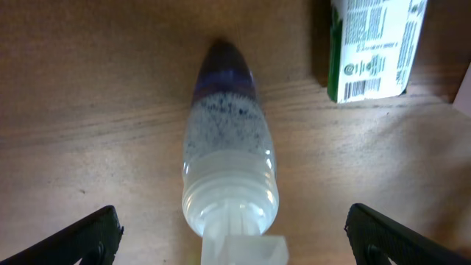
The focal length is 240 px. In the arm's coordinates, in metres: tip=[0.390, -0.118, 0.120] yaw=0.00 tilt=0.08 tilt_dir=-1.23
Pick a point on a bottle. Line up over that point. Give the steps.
Bottle: pixel (229, 203)
Spot straight below the gripper: (231, 95)
Offset right in the image ~ -0.001 m
Offset up in the image ~ 0.010 m (measured parallel to the ground, though from here the point appears below the landing spot)
Image right, in the arm's axes = (cos(yaw), sin(yaw)) = (cos(0.00), sin(0.00)) = (1.000, 0.000)
Image up, in the arm's axes = (-sin(yaw), cos(yaw)) = (0.000, 1.000)
Move = offset right * image right + offset up * image up = -0.001 * (1.000, 0.000) + 0.010 * (0.000, 1.000) = (-0.001, 0.010) m
New position = tip + move = (0.390, -0.118) + (-0.001, 0.010) = (0.389, -0.108) m
Distance to move = sqrt((-0.001)**2 + 0.010**2) = 0.010 m
Lined up before the move (within 0.02 m)? 0.010 < 0.02, so yes
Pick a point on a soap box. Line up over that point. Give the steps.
Soap box: pixel (377, 25)
Spot straight below the gripper: (231, 95)
Offset right in the image ~ 0.095 m
Offset up in the image ~ 0.061 m
Image right, in the arm's axes = (cos(yaw), sin(yaw)) = (cos(0.00), sin(0.00)) = (1.000, 0.000)
Image up, in the arm's axes = (-sin(yaw), cos(yaw)) = (0.000, 1.000)
Move = offset right * image right + offset up * image up = 0.095 * (1.000, 0.000) + 0.061 * (0.000, 1.000) = (0.095, 0.061) m
New position = tip + move = (0.390, -0.118) + (0.095, 0.061) = (0.485, -0.057) m
Distance to move = sqrt(0.095**2 + 0.061**2) = 0.113 m
Lined up before the move (within 0.02 m)? 0.113 >= 0.02, so no
